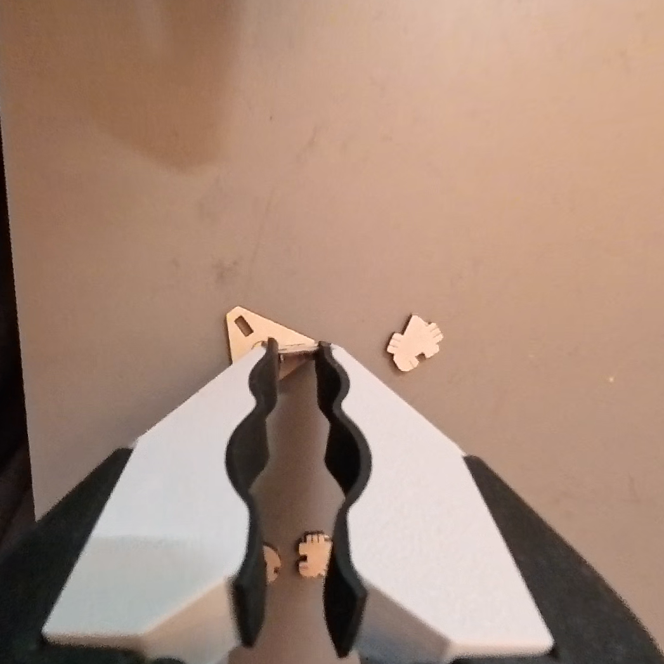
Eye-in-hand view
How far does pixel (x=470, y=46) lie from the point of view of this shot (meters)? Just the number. 0.154
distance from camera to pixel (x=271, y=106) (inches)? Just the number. 6.0
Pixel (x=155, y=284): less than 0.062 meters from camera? no
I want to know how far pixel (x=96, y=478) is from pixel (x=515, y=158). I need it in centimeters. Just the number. 14.1
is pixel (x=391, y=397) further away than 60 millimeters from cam yes
